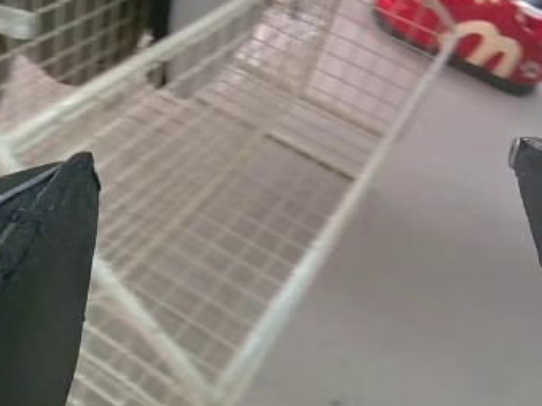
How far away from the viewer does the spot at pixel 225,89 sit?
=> Around 16.9 in.
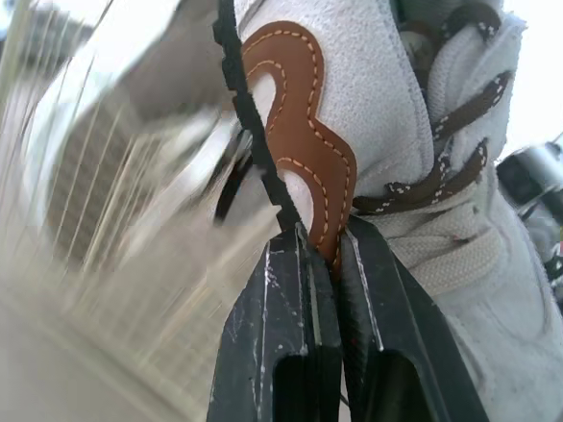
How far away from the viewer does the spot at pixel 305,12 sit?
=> Around 3.1 in.
